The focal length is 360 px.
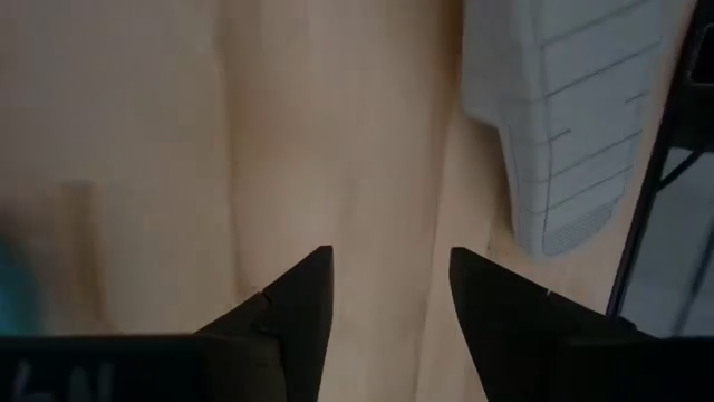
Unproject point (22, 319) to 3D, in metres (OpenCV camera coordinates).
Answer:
(-0.184, 0.063, 0.195)

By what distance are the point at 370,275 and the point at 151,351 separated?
0.740 feet

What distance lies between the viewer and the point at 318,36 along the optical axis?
20.1cm

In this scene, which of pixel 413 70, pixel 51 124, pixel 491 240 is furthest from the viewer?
pixel 491 240

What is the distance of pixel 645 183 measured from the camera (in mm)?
314

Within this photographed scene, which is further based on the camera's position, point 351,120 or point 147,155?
point 351,120

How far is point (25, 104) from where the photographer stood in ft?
0.559

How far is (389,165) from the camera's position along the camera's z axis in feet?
0.775

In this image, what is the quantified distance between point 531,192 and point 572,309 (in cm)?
18.2

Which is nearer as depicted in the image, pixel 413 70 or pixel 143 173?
pixel 143 173

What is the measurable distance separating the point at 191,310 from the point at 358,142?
0.148 m

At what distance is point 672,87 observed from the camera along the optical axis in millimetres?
280

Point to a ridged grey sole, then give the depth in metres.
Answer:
(575,124), 0.210 metres

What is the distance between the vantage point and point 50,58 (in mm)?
168

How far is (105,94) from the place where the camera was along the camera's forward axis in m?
0.179

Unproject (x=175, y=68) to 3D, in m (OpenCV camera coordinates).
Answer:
(-0.095, -0.070, 0.185)

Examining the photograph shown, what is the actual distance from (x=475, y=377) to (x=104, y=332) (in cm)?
28.8

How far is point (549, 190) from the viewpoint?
0.229 meters
